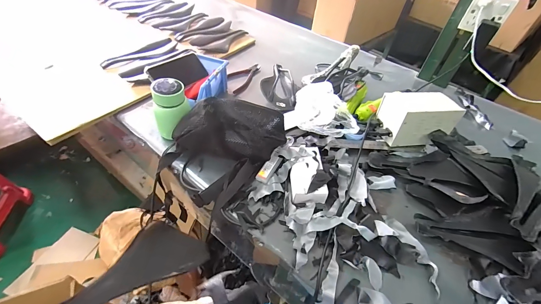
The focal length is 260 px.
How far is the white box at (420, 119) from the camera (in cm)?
60.3
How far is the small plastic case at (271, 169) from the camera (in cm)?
52.0
